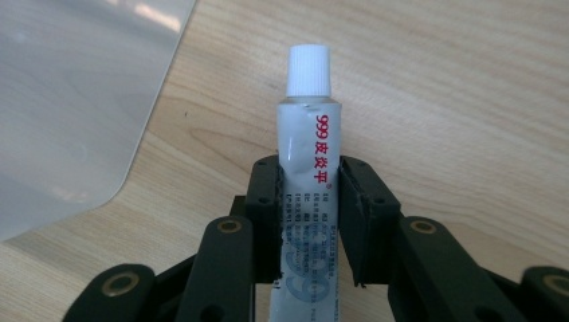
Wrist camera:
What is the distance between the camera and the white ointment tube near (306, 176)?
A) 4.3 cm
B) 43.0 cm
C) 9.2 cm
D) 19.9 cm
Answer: C
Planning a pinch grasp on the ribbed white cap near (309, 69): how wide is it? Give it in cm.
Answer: 1.3 cm
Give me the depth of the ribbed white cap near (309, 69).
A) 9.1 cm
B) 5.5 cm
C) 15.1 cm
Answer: A
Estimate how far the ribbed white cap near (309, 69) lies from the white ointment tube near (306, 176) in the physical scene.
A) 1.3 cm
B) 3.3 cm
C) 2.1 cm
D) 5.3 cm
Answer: B
